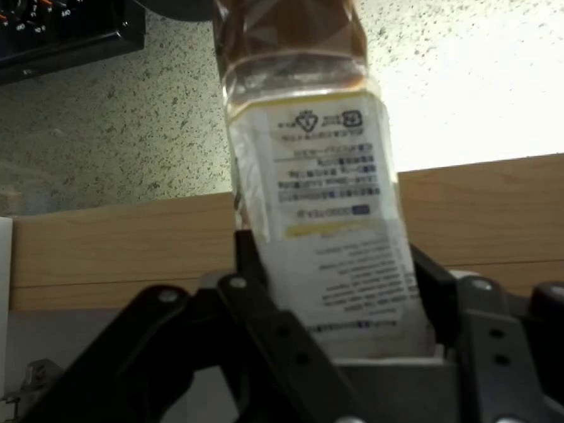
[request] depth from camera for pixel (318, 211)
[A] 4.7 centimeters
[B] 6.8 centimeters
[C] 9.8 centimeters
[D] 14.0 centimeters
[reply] D
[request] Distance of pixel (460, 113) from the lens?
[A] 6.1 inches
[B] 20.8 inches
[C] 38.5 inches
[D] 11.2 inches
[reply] B
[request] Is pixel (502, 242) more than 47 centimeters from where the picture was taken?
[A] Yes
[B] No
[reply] B
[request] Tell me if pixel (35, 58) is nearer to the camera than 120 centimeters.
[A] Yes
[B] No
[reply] A
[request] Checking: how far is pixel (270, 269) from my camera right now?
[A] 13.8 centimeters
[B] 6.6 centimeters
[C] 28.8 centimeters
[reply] A
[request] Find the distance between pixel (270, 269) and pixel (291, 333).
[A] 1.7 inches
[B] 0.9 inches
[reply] A
